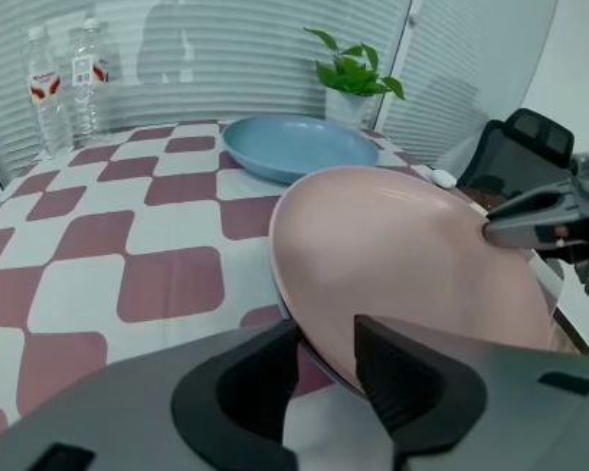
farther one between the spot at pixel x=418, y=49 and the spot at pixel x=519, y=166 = spot at pixel x=519, y=166
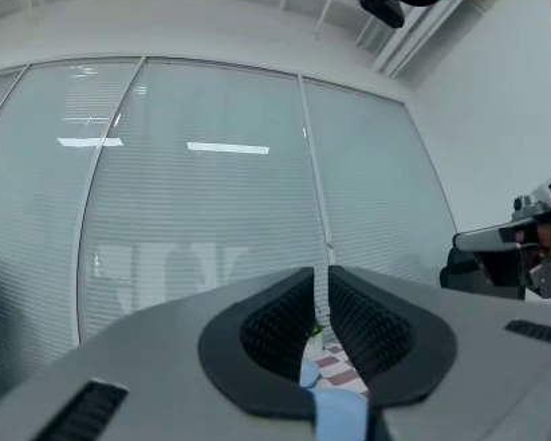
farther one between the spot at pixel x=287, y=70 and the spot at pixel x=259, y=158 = spot at pixel x=287, y=70
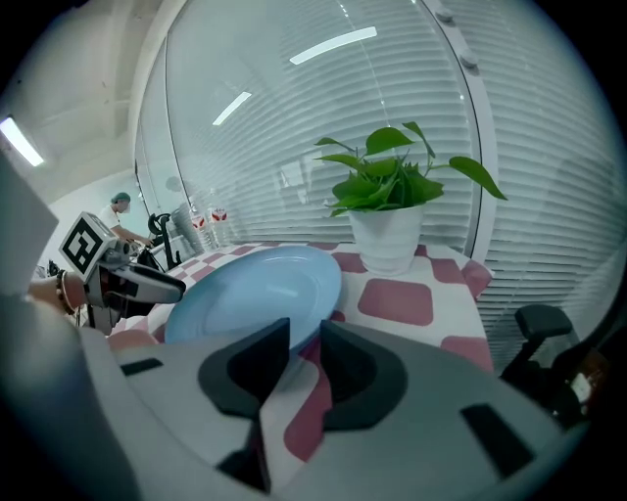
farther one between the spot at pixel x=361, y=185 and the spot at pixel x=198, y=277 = spot at pixel x=198, y=277
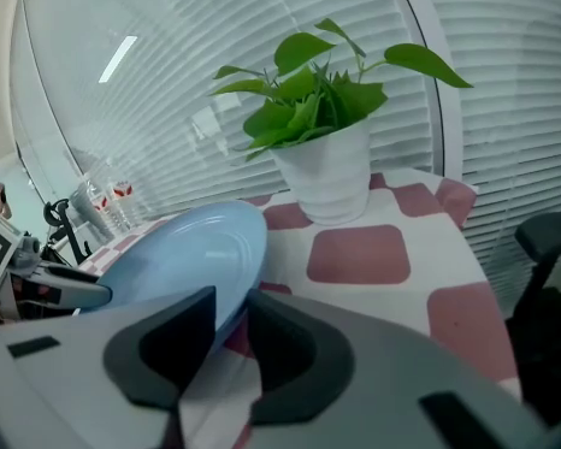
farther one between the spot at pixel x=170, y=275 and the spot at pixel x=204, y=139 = spot at pixel x=204, y=139
